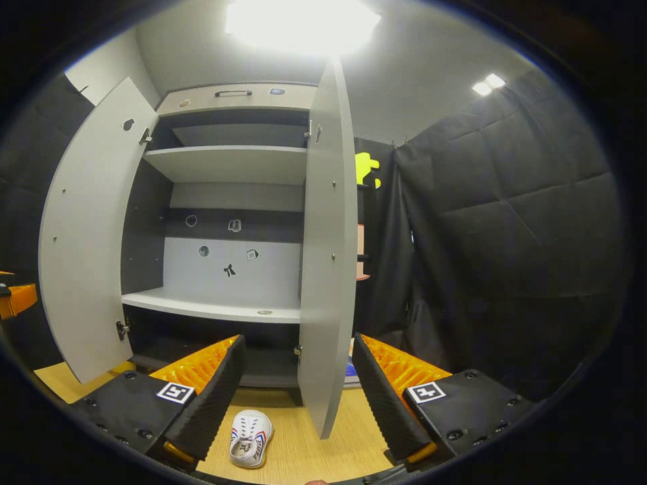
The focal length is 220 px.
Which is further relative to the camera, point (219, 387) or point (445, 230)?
point (445, 230)

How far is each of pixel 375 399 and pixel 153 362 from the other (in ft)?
1.933

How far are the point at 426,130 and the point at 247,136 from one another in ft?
2.991

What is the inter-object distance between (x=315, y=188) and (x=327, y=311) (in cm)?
24.7

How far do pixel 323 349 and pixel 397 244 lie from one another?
0.978 metres

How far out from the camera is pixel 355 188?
231 mm

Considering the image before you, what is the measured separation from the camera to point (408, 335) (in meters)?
0.971

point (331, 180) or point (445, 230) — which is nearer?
point (331, 180)

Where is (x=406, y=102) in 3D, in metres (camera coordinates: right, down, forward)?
(0.644, -1.159, 1.179)

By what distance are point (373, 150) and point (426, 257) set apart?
31.31 inches

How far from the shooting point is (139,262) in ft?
1.497

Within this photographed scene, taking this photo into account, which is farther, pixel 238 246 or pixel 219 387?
pixel 238 246

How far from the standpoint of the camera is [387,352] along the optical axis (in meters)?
0.116

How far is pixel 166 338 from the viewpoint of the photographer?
51.2cm

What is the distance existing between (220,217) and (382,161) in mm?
1015

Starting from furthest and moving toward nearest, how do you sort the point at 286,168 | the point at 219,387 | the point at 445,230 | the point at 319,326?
1. the point at 445,230
2. the point at 286,168
3. the point at 319,326
4. the point at 219,387

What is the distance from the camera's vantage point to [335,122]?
0.871 feet

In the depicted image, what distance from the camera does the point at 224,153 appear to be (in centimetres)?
49.6

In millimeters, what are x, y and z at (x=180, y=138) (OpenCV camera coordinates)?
(-497, -433, 560)

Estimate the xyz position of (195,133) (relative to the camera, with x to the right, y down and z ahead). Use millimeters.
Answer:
(-424, -434, 552)

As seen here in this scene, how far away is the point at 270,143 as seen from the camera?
26.76 inches

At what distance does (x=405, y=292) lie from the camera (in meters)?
1.078

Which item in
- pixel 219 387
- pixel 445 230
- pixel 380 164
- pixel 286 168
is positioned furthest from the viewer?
pixel 380 164
